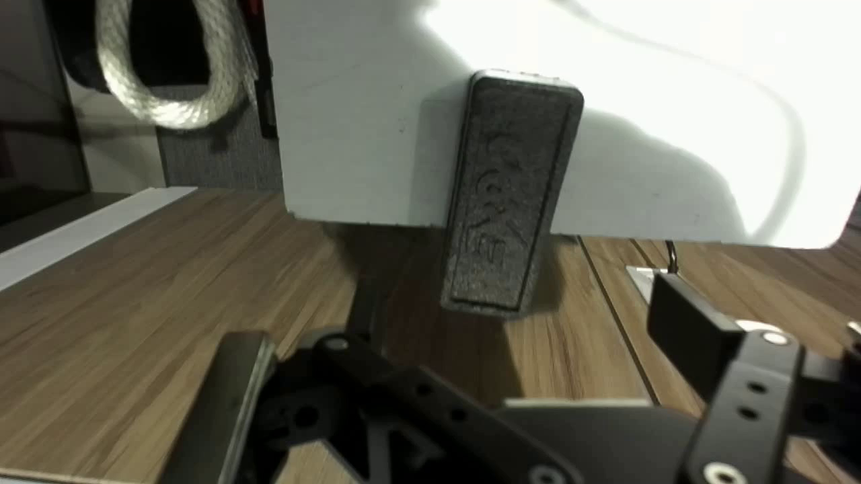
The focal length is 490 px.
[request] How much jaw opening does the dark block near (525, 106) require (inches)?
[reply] My estimate is 2.1 inches.
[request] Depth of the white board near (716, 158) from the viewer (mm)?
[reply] 248 millimeters, roughly.
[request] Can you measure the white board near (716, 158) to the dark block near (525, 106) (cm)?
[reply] Straight line: 10.2 centimeters.
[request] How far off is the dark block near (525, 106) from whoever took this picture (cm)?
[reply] Close to 23.6 centimeters.
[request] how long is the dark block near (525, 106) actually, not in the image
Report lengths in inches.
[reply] Approximately 5.1 inches.
